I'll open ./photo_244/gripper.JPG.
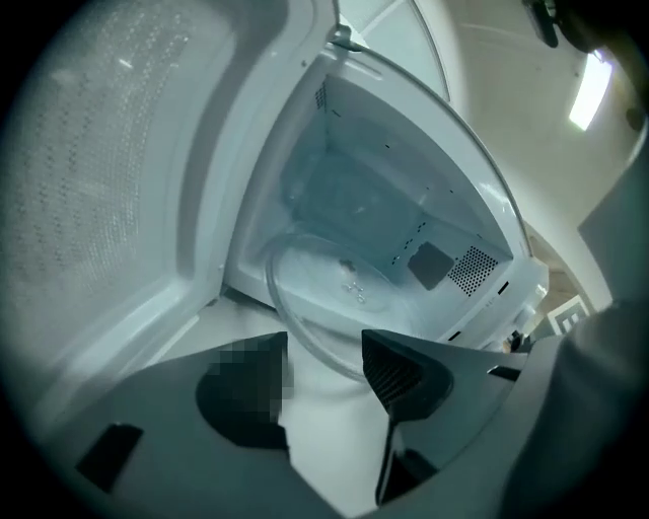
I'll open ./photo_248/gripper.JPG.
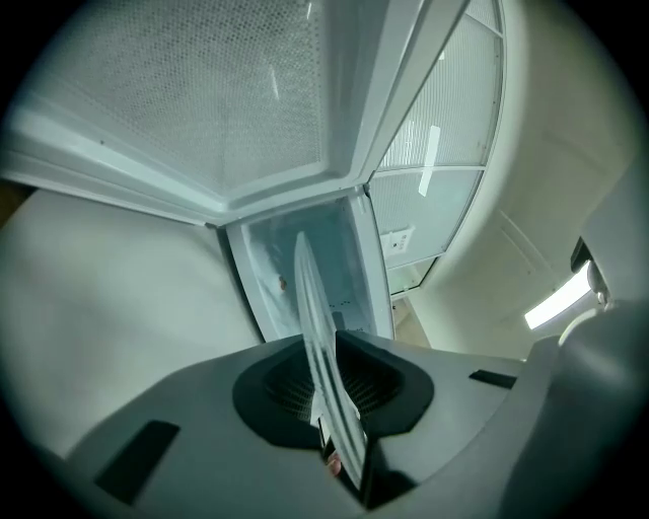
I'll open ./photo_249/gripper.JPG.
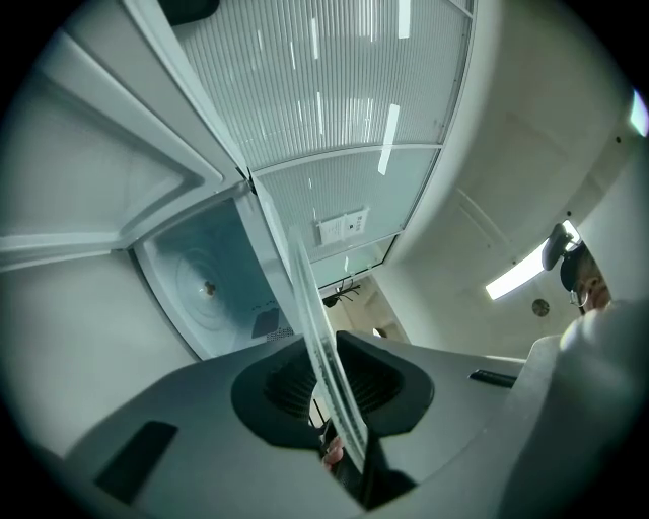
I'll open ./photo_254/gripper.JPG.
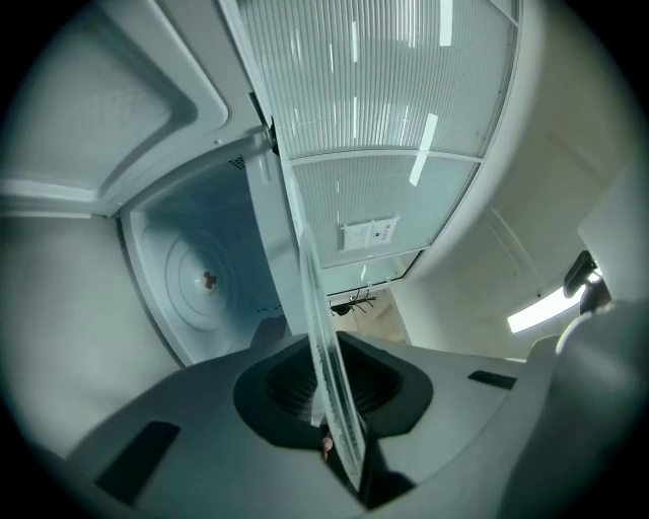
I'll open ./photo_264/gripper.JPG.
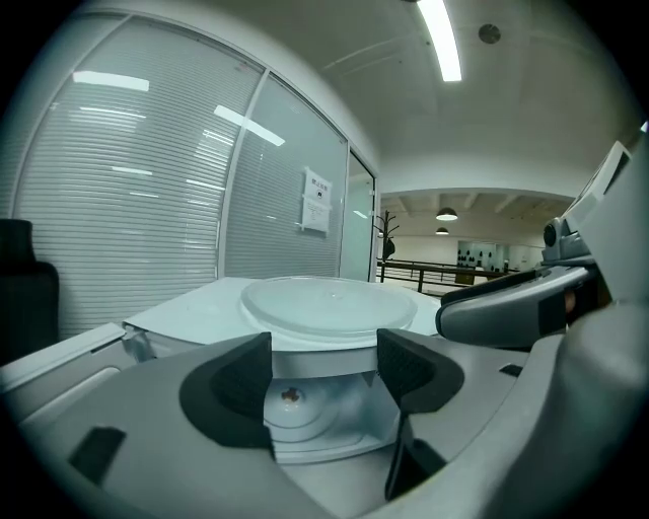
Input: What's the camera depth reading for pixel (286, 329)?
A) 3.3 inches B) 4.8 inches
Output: B) 4.8 inches
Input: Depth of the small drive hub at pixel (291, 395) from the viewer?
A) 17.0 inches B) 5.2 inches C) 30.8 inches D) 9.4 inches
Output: D) 9.4 inches
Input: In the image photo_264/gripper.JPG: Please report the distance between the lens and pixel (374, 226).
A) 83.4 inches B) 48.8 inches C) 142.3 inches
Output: A) 83.4 inches
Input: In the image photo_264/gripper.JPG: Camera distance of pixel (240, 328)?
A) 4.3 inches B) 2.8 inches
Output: A) 4.3 inches
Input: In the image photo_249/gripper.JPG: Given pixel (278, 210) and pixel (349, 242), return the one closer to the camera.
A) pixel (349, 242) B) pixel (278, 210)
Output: B) pixel (278, 210)
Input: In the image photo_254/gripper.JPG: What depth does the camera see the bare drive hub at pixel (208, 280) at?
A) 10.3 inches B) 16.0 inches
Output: A) 10.3 inches
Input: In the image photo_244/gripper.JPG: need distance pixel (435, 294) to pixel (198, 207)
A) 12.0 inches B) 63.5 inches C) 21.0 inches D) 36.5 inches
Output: A) 12.0 inches
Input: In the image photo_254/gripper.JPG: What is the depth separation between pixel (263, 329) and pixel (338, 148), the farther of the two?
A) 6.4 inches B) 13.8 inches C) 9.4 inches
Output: B) 13.8 inches
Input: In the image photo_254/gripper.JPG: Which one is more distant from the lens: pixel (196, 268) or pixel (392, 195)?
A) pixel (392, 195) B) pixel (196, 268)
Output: A) pixel (392, 195)
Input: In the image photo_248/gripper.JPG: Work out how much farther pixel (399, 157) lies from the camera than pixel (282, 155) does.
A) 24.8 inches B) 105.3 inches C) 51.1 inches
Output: A) 24.8 inches
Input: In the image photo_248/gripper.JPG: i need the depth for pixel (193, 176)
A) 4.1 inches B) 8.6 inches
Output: A) 4.1 inches
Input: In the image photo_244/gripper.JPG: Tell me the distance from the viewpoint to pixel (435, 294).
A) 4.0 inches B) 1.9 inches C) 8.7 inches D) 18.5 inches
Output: C) 8.7 inches
